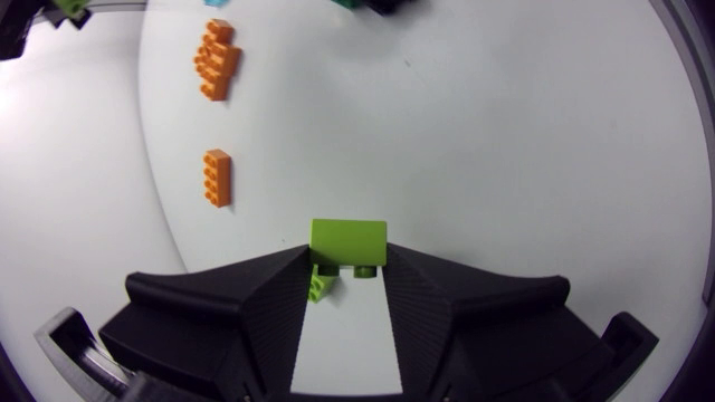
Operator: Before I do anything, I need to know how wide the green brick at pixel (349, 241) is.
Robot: 1.9 cm
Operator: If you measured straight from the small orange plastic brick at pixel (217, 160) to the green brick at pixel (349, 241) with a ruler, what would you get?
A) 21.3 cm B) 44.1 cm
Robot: A
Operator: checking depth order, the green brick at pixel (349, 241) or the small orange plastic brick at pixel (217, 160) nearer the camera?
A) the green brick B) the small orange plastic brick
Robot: A
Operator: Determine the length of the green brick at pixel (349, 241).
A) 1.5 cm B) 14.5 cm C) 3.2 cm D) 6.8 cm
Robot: C
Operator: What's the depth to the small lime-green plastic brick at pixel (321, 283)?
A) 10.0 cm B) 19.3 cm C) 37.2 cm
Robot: B
